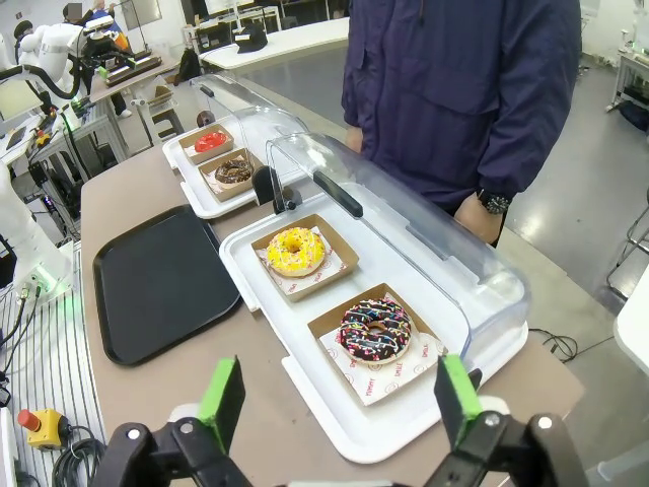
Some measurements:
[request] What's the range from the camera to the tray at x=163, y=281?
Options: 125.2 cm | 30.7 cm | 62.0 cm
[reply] 62.0 cm
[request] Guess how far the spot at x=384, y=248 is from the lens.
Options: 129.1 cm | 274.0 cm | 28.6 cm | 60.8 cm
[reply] 60.8 cm
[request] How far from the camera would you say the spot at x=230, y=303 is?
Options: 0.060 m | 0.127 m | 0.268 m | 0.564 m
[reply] 0.564 m
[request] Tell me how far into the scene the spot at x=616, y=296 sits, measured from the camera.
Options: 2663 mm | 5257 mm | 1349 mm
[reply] 1349 mm
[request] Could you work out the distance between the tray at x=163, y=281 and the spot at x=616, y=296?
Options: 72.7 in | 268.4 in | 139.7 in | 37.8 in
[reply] 72.7 in
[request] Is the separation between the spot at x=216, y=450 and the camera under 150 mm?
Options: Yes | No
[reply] Yes
